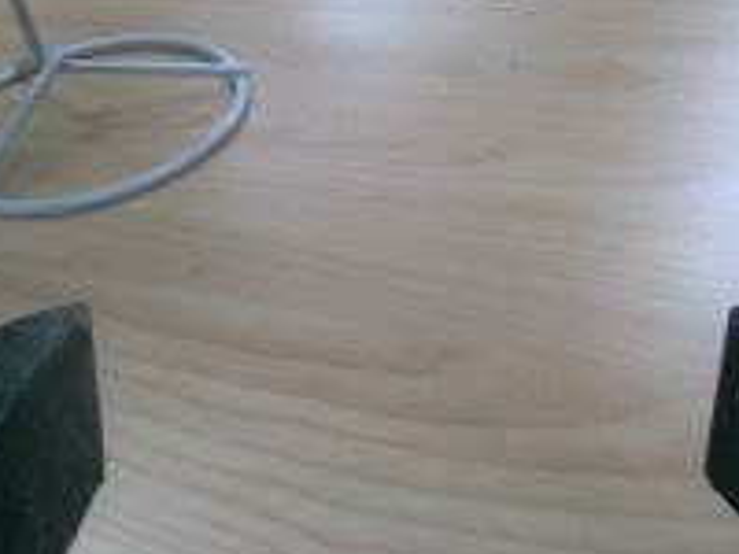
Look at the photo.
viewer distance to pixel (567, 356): 21.3 cm
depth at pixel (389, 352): 21.9 cm
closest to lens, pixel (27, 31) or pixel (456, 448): pixel (456, 448)
